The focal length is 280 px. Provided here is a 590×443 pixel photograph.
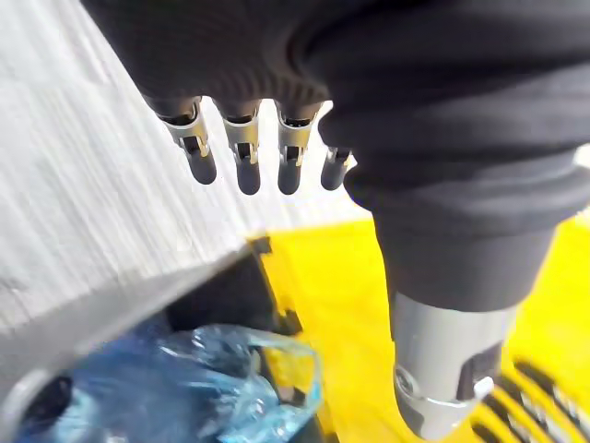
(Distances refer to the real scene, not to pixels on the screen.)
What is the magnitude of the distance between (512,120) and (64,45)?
0.77 meters

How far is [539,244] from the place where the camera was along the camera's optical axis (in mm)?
63

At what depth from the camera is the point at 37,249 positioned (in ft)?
1.49

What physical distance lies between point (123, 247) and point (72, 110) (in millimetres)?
277

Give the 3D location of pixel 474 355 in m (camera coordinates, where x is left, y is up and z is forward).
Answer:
(-0.052, -0.038, 0.084)

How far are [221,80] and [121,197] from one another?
24.31 inches

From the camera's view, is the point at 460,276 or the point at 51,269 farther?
the point at 51,269

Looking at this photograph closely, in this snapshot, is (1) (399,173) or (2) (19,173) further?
(2) (19,173)

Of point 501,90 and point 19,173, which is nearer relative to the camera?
point 501,90

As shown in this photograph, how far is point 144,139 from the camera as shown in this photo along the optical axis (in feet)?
2.10

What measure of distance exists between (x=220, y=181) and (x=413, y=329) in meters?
0.80

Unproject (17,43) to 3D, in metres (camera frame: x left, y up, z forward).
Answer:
(0.493, 0.325, 0.468)

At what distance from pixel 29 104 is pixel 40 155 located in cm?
8.9

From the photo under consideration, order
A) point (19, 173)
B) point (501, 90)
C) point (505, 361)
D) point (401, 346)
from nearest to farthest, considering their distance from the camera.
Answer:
point (501, 90), point (401, 346), point (505, 361), point (19, 173)

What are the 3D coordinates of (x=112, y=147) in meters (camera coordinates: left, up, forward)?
(0.393, 0.174, 0.579)

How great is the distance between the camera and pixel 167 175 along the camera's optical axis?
674 millimetres

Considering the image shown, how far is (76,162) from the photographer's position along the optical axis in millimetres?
519

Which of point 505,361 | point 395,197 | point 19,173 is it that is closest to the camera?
point 395,197

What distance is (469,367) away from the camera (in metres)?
0.09

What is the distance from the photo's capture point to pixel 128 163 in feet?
1.97

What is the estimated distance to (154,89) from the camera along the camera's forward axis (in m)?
0.08

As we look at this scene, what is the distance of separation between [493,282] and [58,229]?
2.048ft

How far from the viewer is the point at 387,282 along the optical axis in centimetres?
9.3
